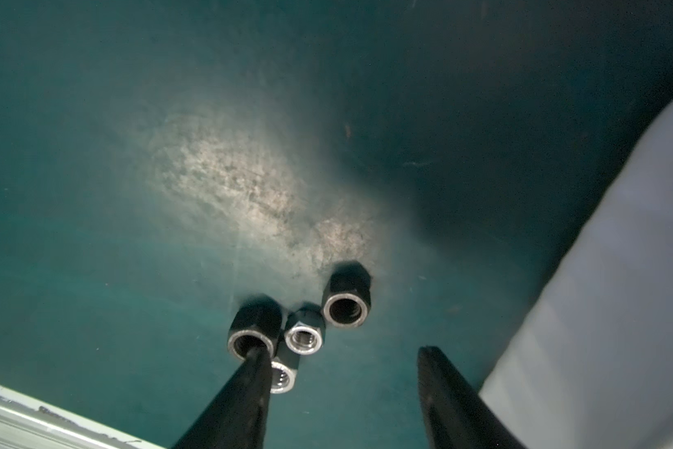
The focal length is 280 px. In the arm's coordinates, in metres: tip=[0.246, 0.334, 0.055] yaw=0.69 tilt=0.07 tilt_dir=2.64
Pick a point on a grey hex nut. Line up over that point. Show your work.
Grey hex nut: pixel (347, 291)
Spot straight below the gripper: (340, 307)
Gap right in the picture ≈ 0.003 m
Gap up in the picture ≈ 0.009 m
Picture right, in the arm's axes = (cos(yaw), sin(yaw)) = (cos(0.69), sin(0.69)) = (0.771, 0.637)
Picture up, in the arm's axes = (-sin(yaw), cos(yaw)) = (-0.637, 0.771)
Move = gap right × picture right + gap up × picture up = 0.003 × (0.771, 0.637) + 0.009 × (-0.637, 0.771) = (-0.003, 0.009) m
Goal = tip + move = (0.246, 0.334) + (-0.003, 0.009) = (0.243, 0.343) m
Length of the move = √((-0.003)² + 0.009²) = 0.009 m
Lined up before the move (within 0.02 m)? 0.009 < 0.02, so yes
